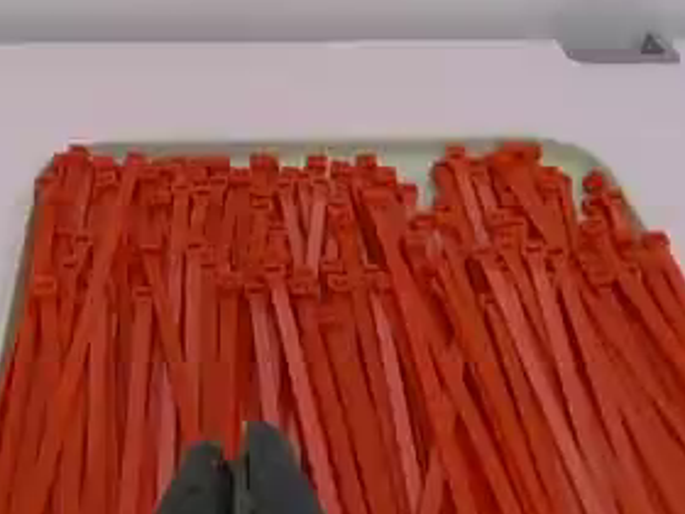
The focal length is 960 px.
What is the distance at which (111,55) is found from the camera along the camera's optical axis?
0.528 meters

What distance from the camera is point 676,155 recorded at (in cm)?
49.0

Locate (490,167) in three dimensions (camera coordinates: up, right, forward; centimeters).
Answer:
(4.2, 6.7, 45.1)

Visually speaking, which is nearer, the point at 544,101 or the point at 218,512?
the point at 218,512

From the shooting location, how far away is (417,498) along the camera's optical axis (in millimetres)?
310

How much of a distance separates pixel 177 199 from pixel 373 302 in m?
0.098

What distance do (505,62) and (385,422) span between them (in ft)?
0.944

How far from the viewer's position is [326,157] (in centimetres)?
44.5

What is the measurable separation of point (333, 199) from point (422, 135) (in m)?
0.087

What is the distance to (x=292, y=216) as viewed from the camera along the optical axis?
415 mm

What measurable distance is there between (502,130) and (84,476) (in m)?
0.284

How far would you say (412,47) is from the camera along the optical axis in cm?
56.0

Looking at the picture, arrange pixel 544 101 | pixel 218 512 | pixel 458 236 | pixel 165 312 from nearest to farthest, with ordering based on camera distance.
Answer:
pixel 218 512, pixel 165 312, pixel 458 236, pixel 544 101

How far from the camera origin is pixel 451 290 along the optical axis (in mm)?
376

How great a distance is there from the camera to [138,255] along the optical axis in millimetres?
379

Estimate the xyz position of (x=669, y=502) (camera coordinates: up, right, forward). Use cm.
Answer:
(-7.4, 9.9, 31.6)

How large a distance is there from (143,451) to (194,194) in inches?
5.32

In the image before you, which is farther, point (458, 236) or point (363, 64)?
point (363, 64)

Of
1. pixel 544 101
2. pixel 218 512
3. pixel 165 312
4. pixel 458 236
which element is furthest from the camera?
pixel 544 101

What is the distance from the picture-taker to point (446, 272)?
15.05 inches

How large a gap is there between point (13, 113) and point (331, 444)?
0.850 feet

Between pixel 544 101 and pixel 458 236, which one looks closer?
pixel 458 236

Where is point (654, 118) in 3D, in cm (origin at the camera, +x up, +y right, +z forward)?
(7.4, 16.2, 51.7)
